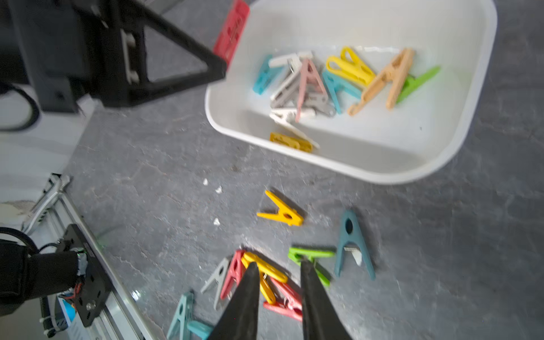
Would you say the white plastic storage box near (x=384, y=146) is less than 34 cm from the gripper's fingertips?
(A) Yes
(B) No
Answer: A
Horizontal and vertical move so the jaws point at the teal plastic clothespin near (x=337, y=84)?
(A) left 6.9 cm, up 6.6 cm
(B) right 6.9 cm, up 6.6 cm
(C) left 6.9 cm, down 6.6 cm
(D) right 6.9 cm, down 6.6 cm
Answer: B
How far forward of the tool tip is the yellow plastic clothespin near (x=354, y=71), along the tool axis?
(A) 52.0 cm
(B) 91.3 cm
(C) 16.9 cm
(D) 29.7 cm
Answer: C
lateral/vertical alignment correction for the yellow plastic clothespin near (x=354, y=71)
(A) right 8.4 cm, down 7.9 cm
(B) left 8.4 cm, up 7.9 cm
(C) left 8.4 cm, down 7.9 cm
(D) right 8.4 cm, up 7.9 cm
Answer: D
By how much should the gripper move forward to bring its tips level with the teal plastic clothespin near (x=337, y=84)?
(A) 17.5 cm
(B) 10.2 cm
Answer: A
